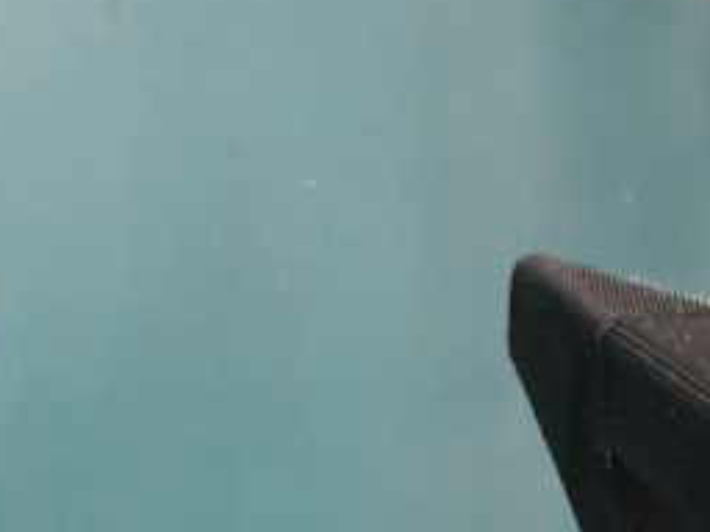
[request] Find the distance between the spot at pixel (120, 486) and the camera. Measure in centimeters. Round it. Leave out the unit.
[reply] 25
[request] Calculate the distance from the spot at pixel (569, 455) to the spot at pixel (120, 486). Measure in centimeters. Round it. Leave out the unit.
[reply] 11
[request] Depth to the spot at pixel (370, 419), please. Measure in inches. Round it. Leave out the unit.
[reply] 10
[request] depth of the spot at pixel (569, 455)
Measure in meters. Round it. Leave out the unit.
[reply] 0.15
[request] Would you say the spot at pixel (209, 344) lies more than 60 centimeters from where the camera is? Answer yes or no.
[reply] no
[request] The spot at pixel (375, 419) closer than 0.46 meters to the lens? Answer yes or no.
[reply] yes
